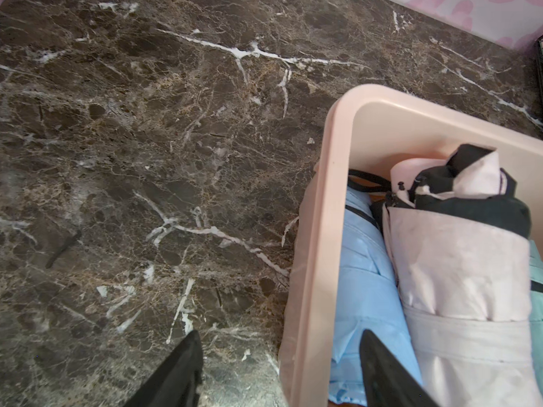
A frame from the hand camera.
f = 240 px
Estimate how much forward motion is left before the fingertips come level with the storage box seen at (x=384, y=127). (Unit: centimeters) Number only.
10.2
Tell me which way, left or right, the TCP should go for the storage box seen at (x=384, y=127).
right
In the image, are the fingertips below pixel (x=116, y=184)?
yes
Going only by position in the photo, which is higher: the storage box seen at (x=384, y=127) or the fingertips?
the storage box seen at (x=384, y=127)
